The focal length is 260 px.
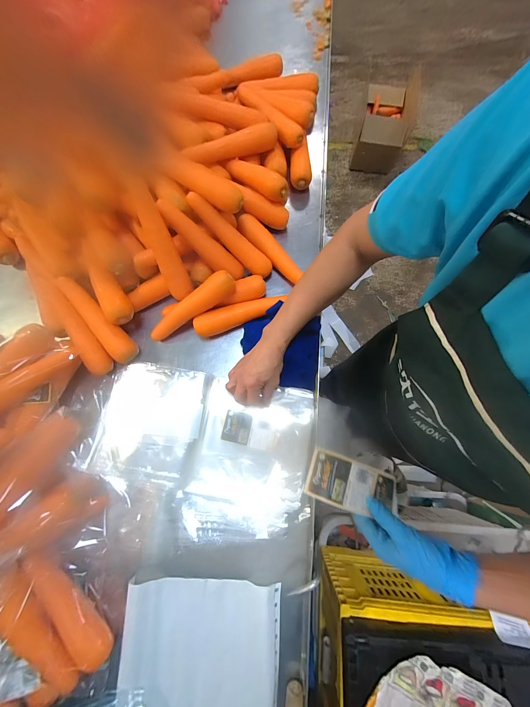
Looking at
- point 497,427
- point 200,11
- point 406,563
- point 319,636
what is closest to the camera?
point 497,427

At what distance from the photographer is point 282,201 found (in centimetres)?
52.8

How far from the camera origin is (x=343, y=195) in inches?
59.18

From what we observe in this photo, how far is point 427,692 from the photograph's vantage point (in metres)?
0.395

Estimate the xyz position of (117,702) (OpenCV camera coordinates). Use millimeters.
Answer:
(-222, 525, 387)

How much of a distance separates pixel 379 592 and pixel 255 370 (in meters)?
0.541

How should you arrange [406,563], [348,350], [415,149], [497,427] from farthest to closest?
[415,149], [348,350], [406,563], [497,427]

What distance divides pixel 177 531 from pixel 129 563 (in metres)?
0.091

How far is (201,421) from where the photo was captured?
47.1 cm

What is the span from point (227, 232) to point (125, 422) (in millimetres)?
399

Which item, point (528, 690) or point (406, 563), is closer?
point (406, 563)

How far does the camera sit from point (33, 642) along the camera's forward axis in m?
0.372

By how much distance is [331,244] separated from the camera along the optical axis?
37.6 cm

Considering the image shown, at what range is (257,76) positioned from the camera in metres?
0.657

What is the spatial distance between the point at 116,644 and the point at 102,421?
0.356 meters

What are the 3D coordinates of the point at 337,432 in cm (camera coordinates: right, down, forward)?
(31.8, 35.0, 113.4)

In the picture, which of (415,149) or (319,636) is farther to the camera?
(415,149)

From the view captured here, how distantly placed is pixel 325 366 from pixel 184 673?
1.096 metres

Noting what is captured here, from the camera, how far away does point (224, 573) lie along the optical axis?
1.451 ft

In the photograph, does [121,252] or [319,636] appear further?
[319,636]

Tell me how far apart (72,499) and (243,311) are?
0.436m

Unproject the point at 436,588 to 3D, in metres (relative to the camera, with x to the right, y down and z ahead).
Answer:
(0.209, 0.286, 0.313)

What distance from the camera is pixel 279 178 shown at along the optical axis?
50.4 centimetres
